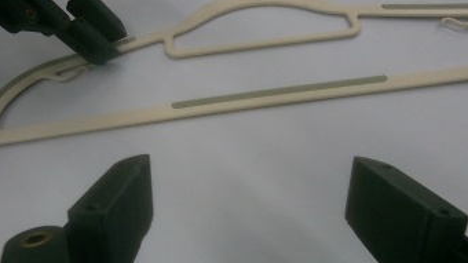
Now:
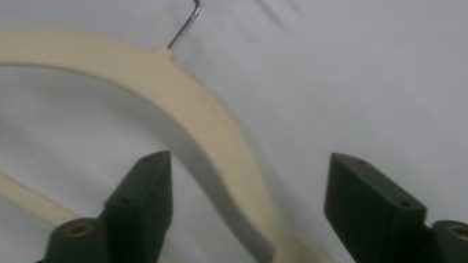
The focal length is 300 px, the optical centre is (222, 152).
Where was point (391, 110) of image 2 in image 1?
[381, 38]
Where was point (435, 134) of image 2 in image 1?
[412, 45]
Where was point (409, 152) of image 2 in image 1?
[398, 57]
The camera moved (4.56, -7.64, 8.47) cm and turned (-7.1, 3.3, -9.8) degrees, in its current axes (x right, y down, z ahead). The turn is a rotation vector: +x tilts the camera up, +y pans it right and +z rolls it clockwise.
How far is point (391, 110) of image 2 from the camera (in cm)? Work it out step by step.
Same point in image 1: (381, 38)
Lens distortion: small
Without the rotation = (381, 38) rotated by (7.1, -3.3, 9.8) degrees = (387, 26)
Shift in y = 26 - 110 = -84 px
Pixels from centre = 26 - 152 = -126 px
Depth = (focal length * move down - pixels from centre * move ahead) / shift = (300 * (-7.64) - (-126) * 8.47) / (-84) = (-2292 - (-1067.22)) / (-84) = -1224.78 / (-84) = 14.6 cm
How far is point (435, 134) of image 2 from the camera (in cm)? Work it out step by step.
Same point in image 1: (412, 45)
Lens distortion: small
Without the rotation = (412, 45) rotated by (7.1, -3.3, 9.8) degrees = (415, 40)
Shift in y = 40 - 134 = -94 px
Pixels from centre = 40 - 152 = -112 px
Depth = (focal length * move down - pixels from centre * move ahead) / shift = (300 * (-7.64) - (-112) * 8.47) / (-94) = (-2292 - (-948.64)) / (-94) = -1343.36 / (-94) = 14.3 cm
